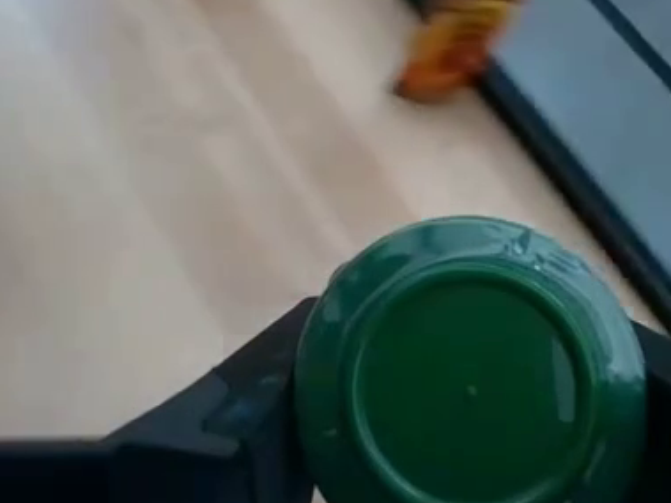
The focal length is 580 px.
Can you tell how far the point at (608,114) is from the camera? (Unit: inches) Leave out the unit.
59.2
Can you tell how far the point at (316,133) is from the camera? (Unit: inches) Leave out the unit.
15.1
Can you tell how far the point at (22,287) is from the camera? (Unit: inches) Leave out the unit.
12.9
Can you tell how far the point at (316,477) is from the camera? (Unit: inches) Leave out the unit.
2.9
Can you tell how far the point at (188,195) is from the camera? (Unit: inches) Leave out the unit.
14.0
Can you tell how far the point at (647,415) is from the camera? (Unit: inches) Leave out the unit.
2.8
